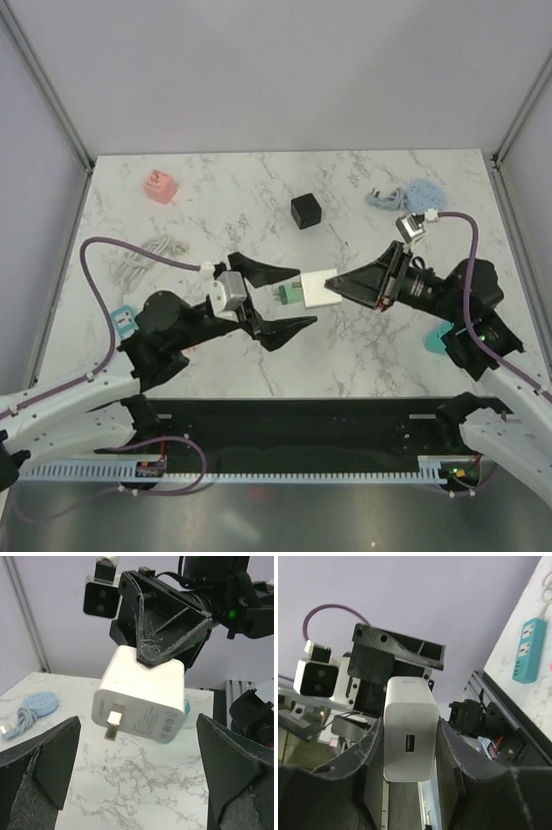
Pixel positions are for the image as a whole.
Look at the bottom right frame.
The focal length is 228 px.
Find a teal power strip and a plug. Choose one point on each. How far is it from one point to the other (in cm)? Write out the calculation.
Teal power strip: at (530, 649), depth ≈ 53.8 cm
Plug: at (409, 731), depth ≈ 12.9 cm
Gap across the image ≈ 30.3 cm
Depth gap = 53.8 − 12.9 = 40.9 cm
Total distance = √(gap across the image² + depth gap²) = √(30.3² + 40.9²) = 50.9 cm
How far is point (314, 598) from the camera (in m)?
0.716
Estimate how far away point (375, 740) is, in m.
0.105
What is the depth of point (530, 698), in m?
0.533
